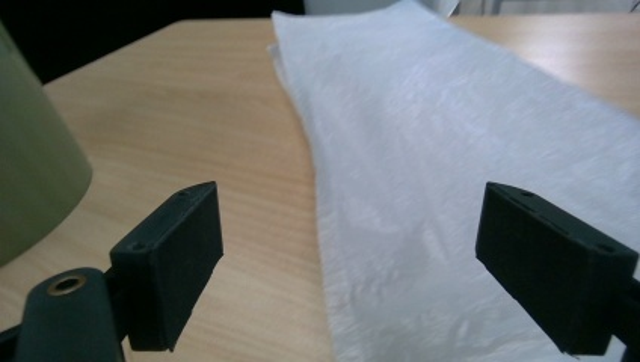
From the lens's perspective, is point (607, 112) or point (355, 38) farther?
point (355, 38)

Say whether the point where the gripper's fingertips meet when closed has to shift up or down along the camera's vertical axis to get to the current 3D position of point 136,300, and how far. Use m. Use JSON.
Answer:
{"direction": "down", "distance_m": 0.018}

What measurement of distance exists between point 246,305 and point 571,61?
35.7 cm

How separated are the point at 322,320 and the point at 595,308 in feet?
0.379

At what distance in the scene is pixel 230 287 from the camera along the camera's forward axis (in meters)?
0.179

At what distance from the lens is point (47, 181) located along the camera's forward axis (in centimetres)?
23.1

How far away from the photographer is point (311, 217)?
0.209m

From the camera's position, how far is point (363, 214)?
0.204 metres

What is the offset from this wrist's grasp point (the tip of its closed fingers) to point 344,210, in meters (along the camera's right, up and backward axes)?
(0.007, -0.012, -0.097)

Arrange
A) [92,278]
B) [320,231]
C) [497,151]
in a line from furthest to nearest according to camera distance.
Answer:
[497,151], [320,231], [92,278]

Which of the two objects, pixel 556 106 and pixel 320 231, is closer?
pixel 320 231

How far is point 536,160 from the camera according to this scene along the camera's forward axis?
21.6 centimetres

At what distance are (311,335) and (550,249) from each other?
4.47 inches

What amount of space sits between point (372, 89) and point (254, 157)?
5.50 inches

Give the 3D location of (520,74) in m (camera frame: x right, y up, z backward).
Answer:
(0.187, 0.099, -0.303)

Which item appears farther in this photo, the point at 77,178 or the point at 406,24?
the point at 406,24

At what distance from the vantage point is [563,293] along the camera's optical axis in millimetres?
68

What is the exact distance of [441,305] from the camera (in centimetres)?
15.3

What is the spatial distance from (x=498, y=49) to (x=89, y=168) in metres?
0.418

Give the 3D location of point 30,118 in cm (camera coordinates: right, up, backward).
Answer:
(-19.3, 4.2, -21.9)

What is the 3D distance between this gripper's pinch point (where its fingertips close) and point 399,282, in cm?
7.7

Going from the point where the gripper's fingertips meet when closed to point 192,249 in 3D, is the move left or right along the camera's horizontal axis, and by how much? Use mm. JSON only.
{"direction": "left", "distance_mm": 40}

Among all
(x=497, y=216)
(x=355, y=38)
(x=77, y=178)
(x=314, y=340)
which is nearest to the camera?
(x=497, y=216)

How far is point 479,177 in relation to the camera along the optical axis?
21.2cm

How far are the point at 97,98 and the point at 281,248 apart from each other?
0.371 meters

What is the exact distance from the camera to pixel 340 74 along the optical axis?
0.362 meters

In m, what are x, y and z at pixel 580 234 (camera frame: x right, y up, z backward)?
(0.054, -0.011, -0.067)
